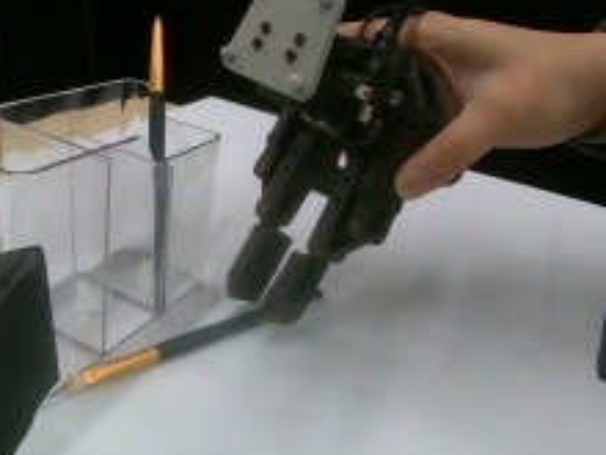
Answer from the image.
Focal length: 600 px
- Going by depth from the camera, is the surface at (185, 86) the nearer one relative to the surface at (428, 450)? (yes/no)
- No
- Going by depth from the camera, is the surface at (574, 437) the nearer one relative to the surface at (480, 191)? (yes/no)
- Yes
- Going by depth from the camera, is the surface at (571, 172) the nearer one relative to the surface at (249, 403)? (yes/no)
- No
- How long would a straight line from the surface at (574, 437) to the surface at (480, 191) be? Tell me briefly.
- About 293 mm.
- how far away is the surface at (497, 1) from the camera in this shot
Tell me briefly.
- Approximately 944 mm.
